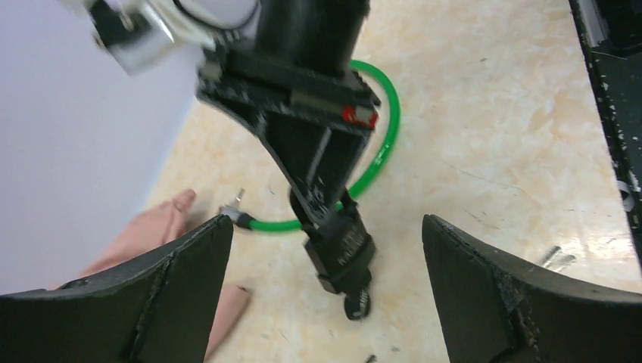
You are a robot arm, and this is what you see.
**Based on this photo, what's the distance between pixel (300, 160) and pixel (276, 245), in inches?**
8.5 inches

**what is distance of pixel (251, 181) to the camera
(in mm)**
491 millimeters

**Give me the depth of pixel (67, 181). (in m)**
0.558 meters

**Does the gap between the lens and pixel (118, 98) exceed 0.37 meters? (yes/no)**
yes

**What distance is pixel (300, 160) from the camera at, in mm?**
209 millimeters

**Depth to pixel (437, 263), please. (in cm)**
12.7 centimeters

